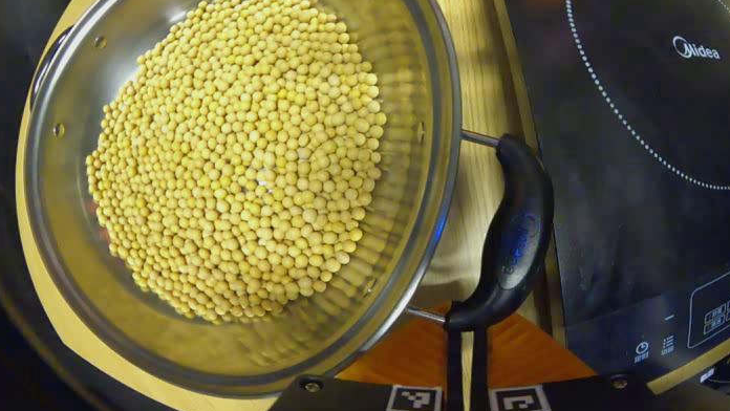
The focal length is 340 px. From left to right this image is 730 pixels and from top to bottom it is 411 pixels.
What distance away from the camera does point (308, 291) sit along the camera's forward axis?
0.153m

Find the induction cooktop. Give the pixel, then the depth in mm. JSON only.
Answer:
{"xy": [659, 119], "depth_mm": 107}

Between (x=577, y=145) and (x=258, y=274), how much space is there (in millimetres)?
159

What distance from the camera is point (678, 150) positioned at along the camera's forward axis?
4.08 inches

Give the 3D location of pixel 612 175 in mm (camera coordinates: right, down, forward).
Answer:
(100, -10, 110)

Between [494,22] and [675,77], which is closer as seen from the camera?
[675,77]

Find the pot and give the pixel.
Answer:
(239,150)

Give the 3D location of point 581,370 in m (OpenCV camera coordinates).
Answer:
(0.056, 0.059, 0.072)

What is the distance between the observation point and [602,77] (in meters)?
0.113

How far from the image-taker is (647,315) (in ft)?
0.332

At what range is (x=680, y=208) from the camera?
10.2 cm

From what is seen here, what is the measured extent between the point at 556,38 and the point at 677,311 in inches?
6.41

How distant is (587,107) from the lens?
0.373 feet

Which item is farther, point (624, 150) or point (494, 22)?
point (494, 22)

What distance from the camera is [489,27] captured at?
16.4 centimetres

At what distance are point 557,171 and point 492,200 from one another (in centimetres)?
4.5

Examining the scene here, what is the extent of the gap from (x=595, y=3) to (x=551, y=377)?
196 mm

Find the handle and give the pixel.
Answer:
(514, 234)

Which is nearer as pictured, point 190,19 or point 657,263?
point 657,263

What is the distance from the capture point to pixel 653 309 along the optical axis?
0.101 metres
